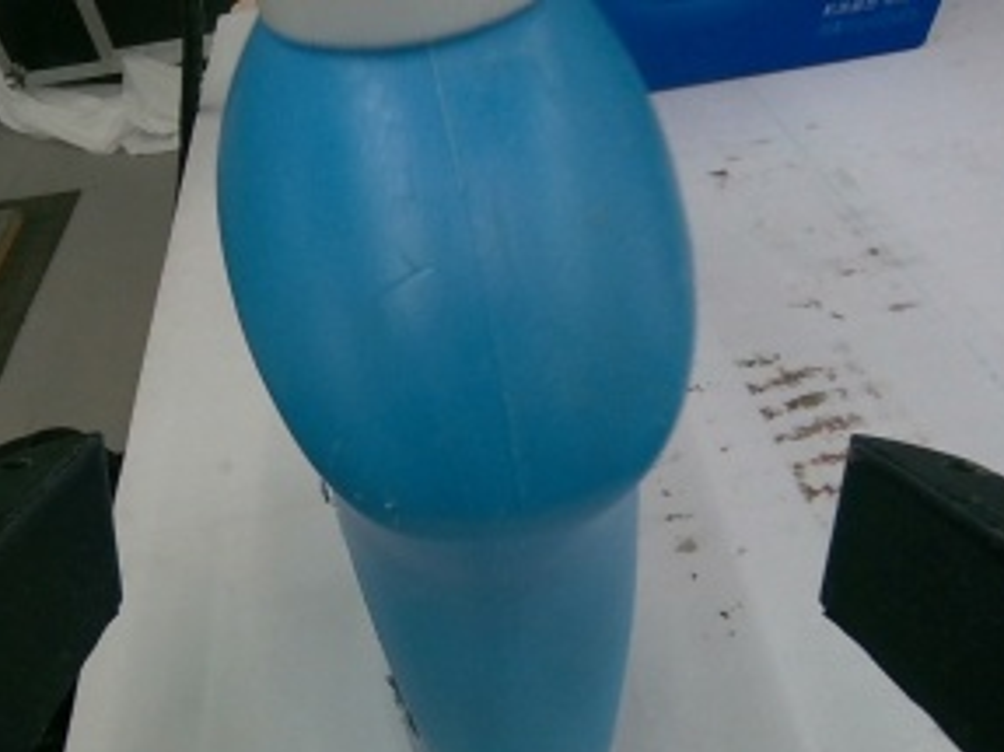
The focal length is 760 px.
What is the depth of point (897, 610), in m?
0.08
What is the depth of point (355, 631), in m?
0.22
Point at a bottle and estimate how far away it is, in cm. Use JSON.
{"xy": [463, 351], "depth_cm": 7.3}
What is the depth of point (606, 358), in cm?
7.5
